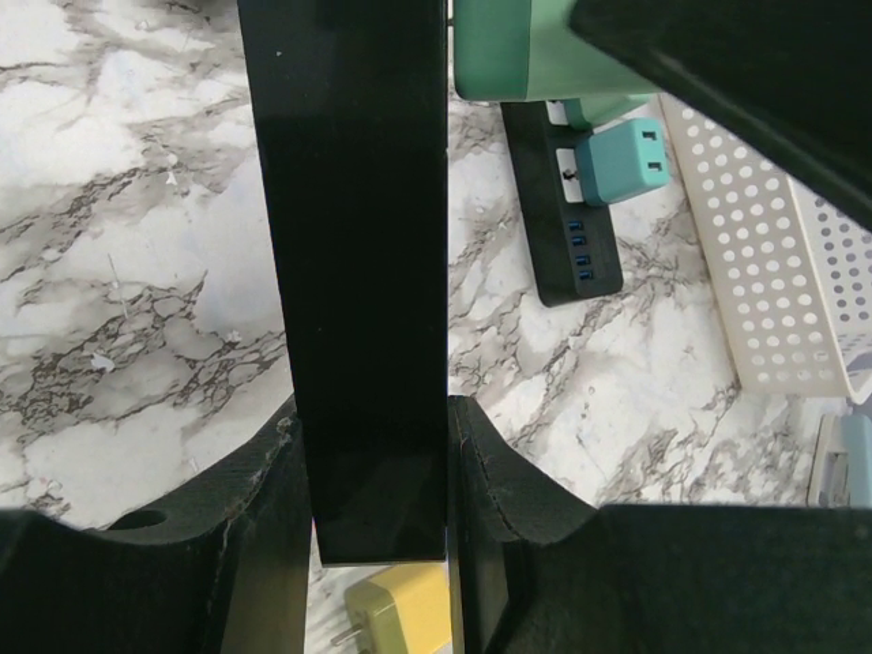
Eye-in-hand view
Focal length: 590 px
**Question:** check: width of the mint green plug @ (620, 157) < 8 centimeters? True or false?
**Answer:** True

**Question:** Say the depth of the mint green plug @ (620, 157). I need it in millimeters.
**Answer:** That's 342 millimeters.

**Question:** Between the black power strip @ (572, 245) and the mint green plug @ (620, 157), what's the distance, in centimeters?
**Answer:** 5.7 centimeters or so.

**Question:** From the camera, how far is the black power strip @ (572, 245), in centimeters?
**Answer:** The depth is 36.2 centimeters.

